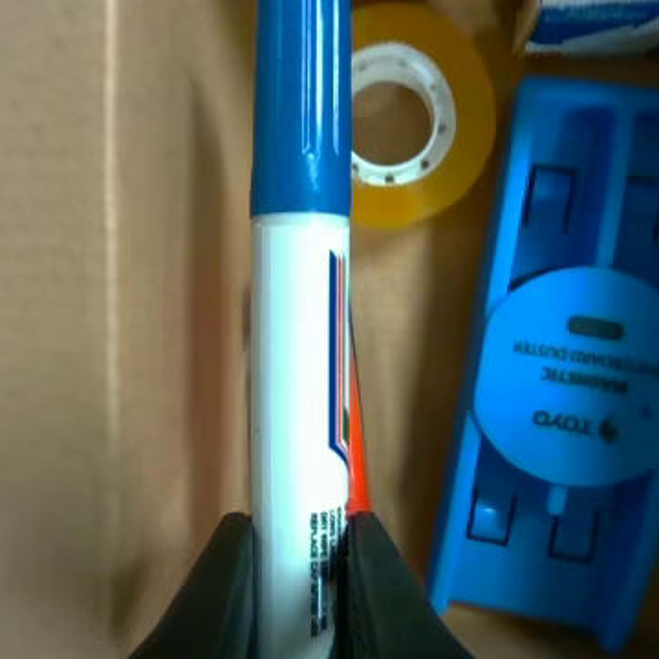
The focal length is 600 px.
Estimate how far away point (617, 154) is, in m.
0.144
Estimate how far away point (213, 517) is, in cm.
12.3
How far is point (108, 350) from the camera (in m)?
0.086
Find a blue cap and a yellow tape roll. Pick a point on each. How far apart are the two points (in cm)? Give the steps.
Blue cap: at (302, 26), depth ~ 7.1 cm
Yellow tape roll: at (405, 191), depth ~ 15.7 cm
Offset in the image plane ~ 2.7 cm
Depth offset = 15.7 - 7.1 = 8.6 cm
Total distance = sqrt(offset in the image plane**2 + depth offset**2) = sqrt(2.7**2 + 8.6**2) = 9.0 cm
